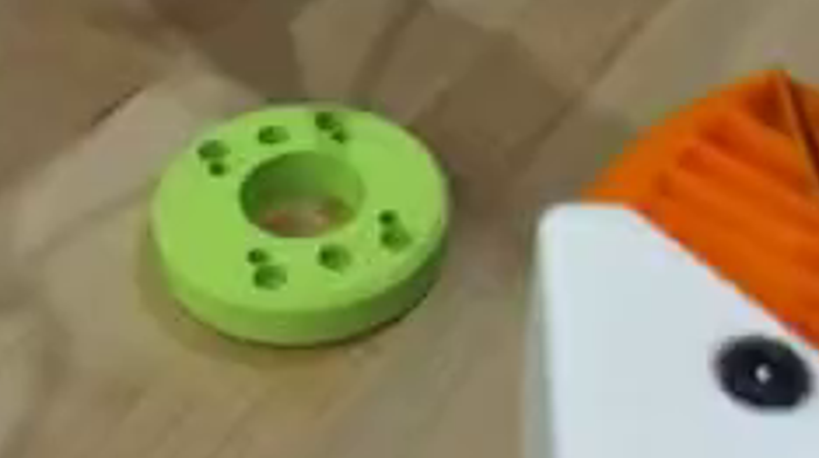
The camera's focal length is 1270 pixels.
Estimate the lime-green disc's real width, not how big it looks in the image. Answer in centimetres.
8.5 cm
I'd like the distance from the camera to the lime-green disc. Answer in centimetres.
39.9 cm
